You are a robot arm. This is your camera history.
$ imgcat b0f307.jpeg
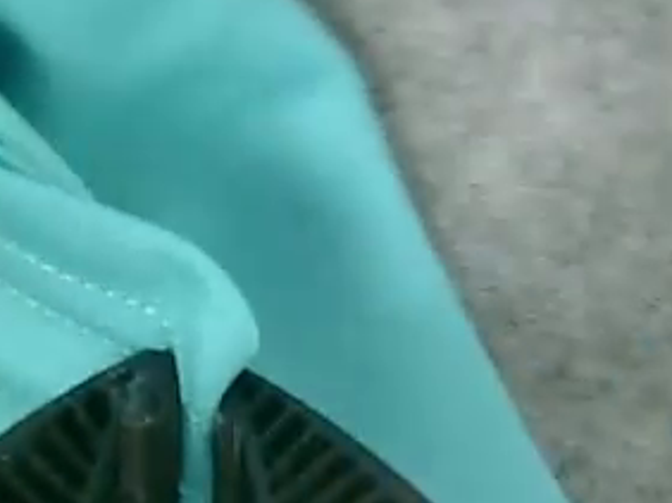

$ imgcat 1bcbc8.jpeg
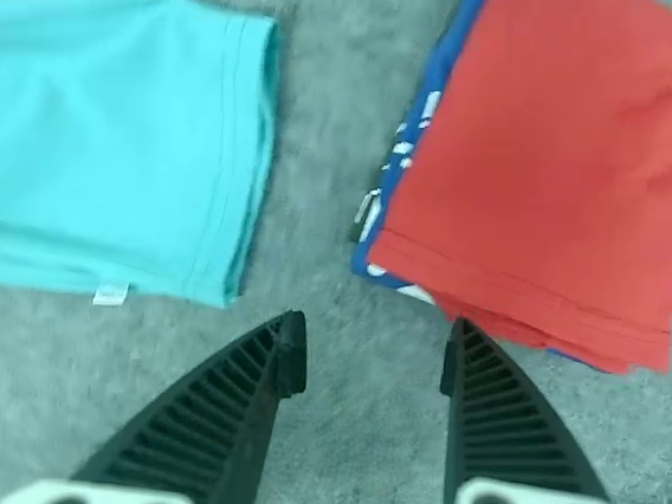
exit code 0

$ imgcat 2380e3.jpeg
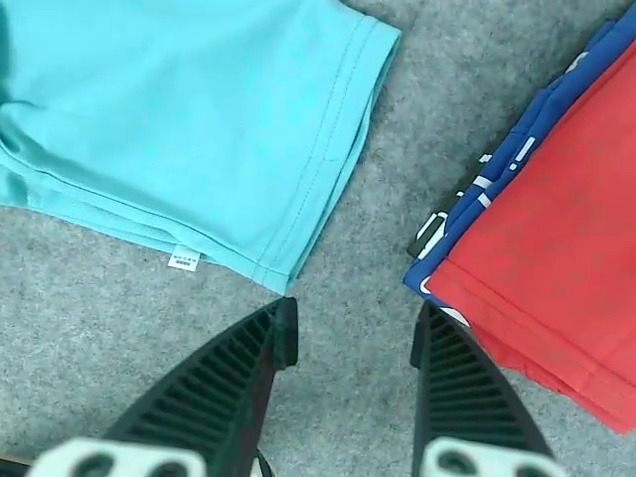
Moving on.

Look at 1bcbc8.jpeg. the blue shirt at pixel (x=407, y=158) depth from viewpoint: 25 centimeters
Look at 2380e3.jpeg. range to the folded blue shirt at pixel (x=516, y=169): 22 centimeters
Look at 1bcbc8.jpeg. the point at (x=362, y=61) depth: 27 centimeters
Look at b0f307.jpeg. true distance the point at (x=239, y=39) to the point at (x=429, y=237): 5 centimeters
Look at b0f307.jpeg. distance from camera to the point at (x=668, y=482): 19 centimeters
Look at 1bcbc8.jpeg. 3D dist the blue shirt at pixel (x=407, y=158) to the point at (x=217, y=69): 10 centimeters
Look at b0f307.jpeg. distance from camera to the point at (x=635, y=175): 17 centimeters
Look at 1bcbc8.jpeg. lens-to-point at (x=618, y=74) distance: 24 centimeters
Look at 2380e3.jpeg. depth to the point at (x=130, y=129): 23 centimeters
